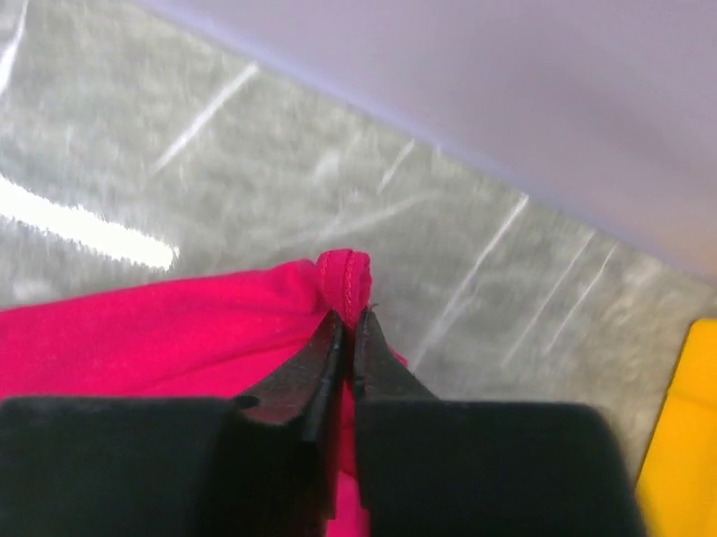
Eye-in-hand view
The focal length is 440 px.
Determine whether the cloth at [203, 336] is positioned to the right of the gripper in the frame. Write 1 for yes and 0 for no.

0

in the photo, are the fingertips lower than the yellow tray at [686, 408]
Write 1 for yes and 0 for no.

0

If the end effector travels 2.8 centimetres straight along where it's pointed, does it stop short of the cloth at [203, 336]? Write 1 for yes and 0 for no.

0

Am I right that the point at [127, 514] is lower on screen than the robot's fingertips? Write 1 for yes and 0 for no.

1

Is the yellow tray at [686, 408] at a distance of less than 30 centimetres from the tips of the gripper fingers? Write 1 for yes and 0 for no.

1

